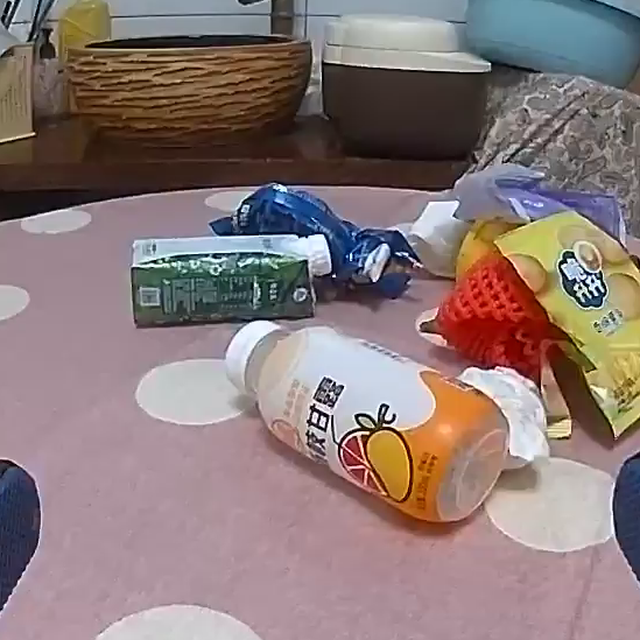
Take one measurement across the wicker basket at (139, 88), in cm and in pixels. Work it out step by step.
Actual size ≈ 14.1 cm
Edges: (187, 37), (190, 138)
Size in pixels = √((190 - 187)² + (138 - 37)²) = 101 px
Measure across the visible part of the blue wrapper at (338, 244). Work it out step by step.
Actual size ≈ 12.8 cm
Edges: (241, 204), (410, 274)
Size in pixels = √((410 - 241)² + (274 - 204)²) = 183 px
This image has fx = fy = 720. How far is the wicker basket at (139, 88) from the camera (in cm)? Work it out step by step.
Depth = focal length × actual size / size in pixels = 720 × 14.1 / 101 = 100.5 cm
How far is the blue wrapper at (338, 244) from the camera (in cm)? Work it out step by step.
Depth = focal length × actual size / size in pixels = 720 × 12.8 / 183 = 50.4 cm
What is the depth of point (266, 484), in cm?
32.1
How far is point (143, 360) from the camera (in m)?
0.42
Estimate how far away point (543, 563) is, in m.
0.27
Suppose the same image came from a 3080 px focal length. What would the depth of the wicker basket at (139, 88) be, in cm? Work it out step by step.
Depth = focal length × actual size / size in pixels = 3080 × 14.1 / 101 = 430.0 cm
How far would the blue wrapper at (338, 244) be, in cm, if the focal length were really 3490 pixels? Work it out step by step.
Depth = focal length × actual size / size in pixels = 3490 × 12.8 / 183 = 244.1 cm
